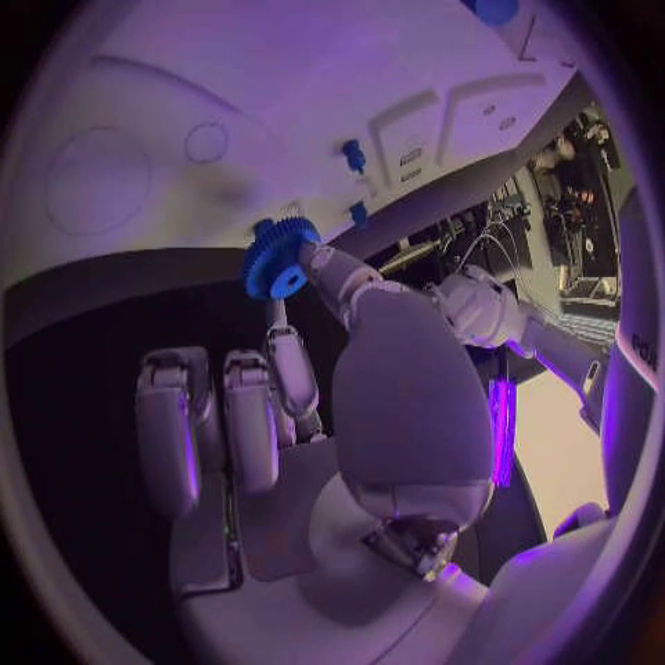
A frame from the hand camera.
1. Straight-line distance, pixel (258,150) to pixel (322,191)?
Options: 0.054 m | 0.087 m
0.087 m
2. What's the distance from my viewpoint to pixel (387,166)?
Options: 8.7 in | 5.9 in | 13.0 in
5.9 in
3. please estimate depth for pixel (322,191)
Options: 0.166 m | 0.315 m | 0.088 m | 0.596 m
0.166 m
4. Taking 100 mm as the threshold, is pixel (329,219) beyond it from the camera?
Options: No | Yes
Yes
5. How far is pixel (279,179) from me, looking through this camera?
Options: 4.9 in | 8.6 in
4.9 in
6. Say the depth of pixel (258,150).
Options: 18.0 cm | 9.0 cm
9.0 cm
